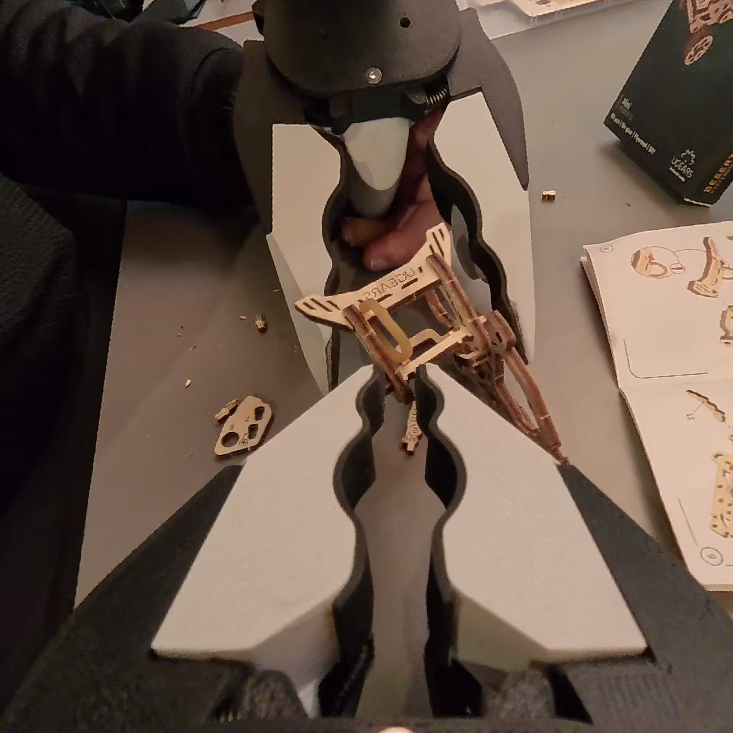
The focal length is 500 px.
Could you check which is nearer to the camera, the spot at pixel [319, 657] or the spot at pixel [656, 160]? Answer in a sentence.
Between the spot at pixel [319, 657] and the spot at pixel [656, 160], the one more in the foreground is the spot at pixel [319, 657].
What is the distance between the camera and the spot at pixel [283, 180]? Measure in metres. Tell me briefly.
The spot at pixel [283, 180] sits 0.193m from the camera.
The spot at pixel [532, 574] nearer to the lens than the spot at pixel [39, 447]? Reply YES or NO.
YES
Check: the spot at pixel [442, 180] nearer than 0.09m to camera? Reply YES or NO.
NO
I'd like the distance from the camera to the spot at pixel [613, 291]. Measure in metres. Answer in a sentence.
From where the picture was taken, the spot at pixel [613, 291] is about 0.228m away.
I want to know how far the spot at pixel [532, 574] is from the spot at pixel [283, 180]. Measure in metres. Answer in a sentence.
The straight-line distance between the spot at pixel [532, 574] and the spot at pixel [283, 180] is 0.166m.
